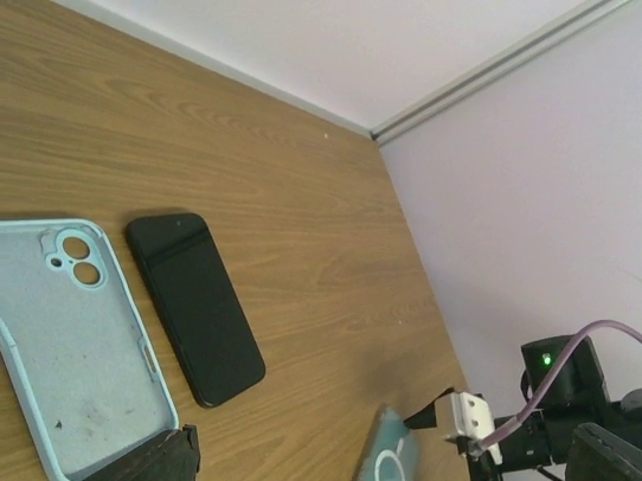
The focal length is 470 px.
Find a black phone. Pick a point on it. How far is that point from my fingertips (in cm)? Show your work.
Where the fingertips would meet: at (380, 455), depth ≈ 9.5 cm
Black phone: at (174, 251), depth ≈ 34.6 cm
Forward = object depth - fingertip depth = 34.6 - 9.5 = 25.1 cm
Right of the fingertips ≈ -15.2 cm
Down from the fingertips ≈ -6.2 cm
Total distance = √(forward² + right² + down²) = √(25.1² + (-15.2)² + (-6.2)²) = 30.0 cm
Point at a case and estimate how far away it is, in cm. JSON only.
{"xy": [88, 382], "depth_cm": 26.7}
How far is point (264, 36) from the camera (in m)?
0.512
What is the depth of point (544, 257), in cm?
75.8
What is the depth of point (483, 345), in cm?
81.1
